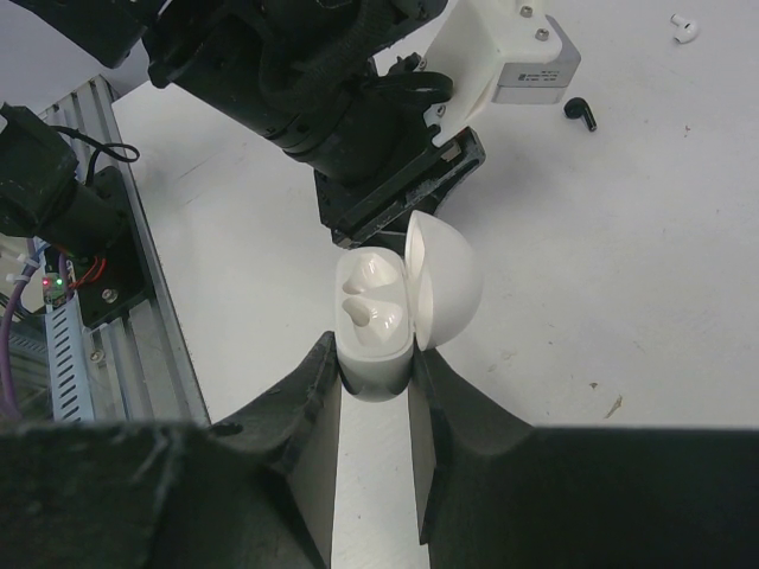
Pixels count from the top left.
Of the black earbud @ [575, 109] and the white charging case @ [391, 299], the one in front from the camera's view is the white charging case.
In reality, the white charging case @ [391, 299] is five centimetres wide.
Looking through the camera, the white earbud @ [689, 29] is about thirty-seven centimetres away.
